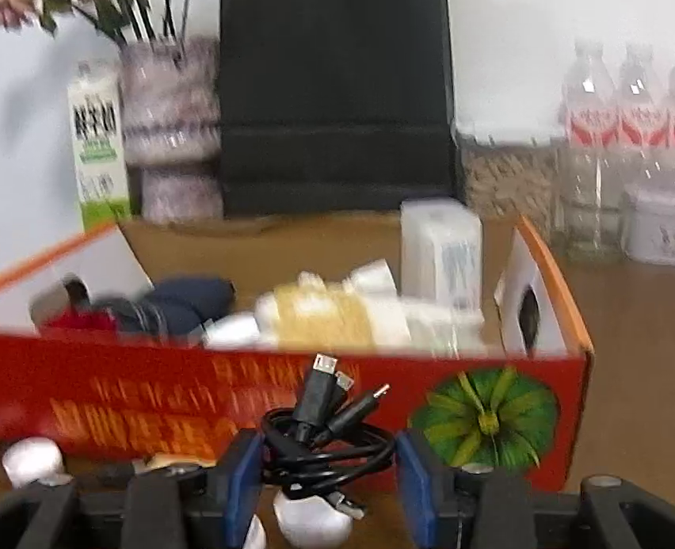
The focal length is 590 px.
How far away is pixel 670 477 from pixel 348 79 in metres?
0.498

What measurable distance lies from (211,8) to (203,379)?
0.641 m

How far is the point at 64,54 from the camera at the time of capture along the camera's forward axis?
80.1 centimetres

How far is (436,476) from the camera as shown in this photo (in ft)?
0.337

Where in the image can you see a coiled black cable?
[326,436]

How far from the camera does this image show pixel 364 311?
0.305 metres

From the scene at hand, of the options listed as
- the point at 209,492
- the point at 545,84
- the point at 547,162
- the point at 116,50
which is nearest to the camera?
the point at 209,492

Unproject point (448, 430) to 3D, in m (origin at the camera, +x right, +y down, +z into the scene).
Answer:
(0.045, 0.062, 0.227)

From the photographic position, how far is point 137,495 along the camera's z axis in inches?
3.28

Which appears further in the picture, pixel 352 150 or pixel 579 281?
pixel 352 150

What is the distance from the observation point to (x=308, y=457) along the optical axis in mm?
138

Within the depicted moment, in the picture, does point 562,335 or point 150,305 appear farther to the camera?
point 150,305

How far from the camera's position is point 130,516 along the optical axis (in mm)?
76

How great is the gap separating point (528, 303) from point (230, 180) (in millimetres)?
425

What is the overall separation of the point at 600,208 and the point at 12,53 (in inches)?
35.48

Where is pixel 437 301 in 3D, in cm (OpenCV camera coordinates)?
(6.3, 1.7, 36.8)

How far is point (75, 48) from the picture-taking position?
2.606 ft

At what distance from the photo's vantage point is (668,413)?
0.952 ft
